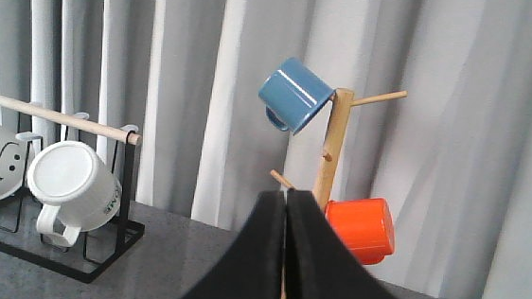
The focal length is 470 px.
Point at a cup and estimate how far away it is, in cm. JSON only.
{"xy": [75, 186], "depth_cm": 51.6}
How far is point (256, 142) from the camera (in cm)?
72.9
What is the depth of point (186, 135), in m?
0.761
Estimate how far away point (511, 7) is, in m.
0.566
